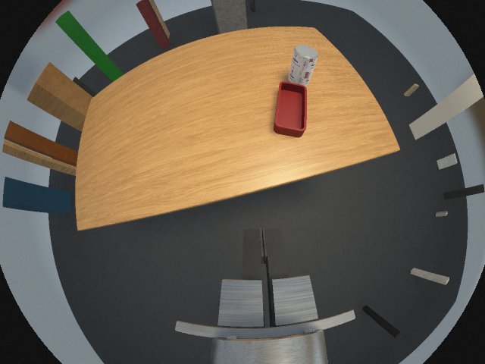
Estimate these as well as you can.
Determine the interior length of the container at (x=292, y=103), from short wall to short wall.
0.14 meters.

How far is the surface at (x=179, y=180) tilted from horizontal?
0°.

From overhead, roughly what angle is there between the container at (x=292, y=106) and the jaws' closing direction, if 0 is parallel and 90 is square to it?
78°.

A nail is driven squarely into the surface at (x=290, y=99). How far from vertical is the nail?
0°.

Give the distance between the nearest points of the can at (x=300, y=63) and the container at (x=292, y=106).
0.02 meters.

